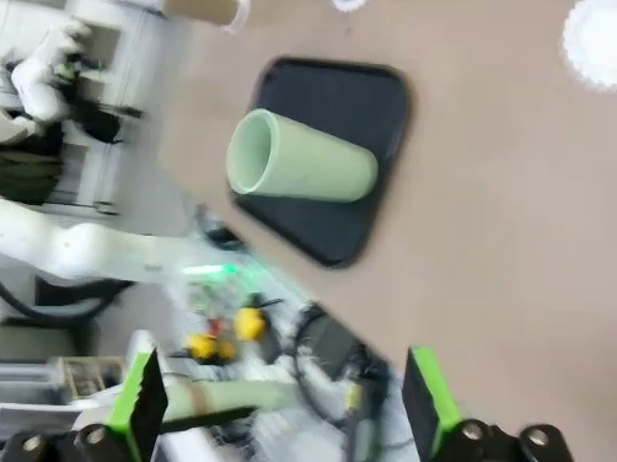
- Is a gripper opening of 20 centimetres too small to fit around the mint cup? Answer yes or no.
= no
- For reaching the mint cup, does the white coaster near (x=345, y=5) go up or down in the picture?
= down
